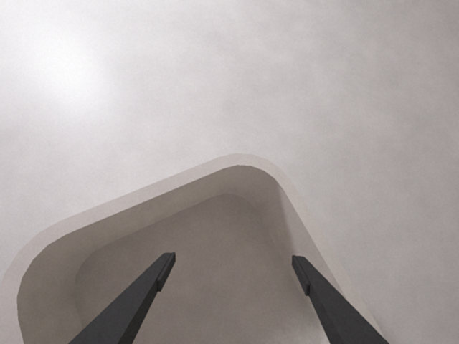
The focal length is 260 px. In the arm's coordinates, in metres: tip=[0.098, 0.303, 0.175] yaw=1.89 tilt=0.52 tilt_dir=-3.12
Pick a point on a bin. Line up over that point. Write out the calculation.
Bin: pixel (212, 275)
Spot straight below the gripper: (215, 263)
Offset right in the picture ≈ -0.002 m
Offset up in the picture ≈ -0.009 m
Picture right, in the arm's axes = (cos(yaw), sin(yaw)) = (cos(1.89), sin(1.89)) = (-0.314, 0.949)
Picture up, in the arm's axes = (-sin(yaw), cos(yaw)) = (-0.949, -0.314)
Move = offset right · picture right + offset up · picture up = -0.002 · (-0.314, 0.949) + (-0.009) · (-0.949, -0.314) = (0.009, 0.001) m
Target = tip + move = (0.098, 0.303) + (0.009, 0.001) = (0.107, 0.304) m
Length of the move = √(0.009² + 0.001²) = 0.009 m
Lined up before moving (within 0.02 m)? 0.009 < 0.02, so yes
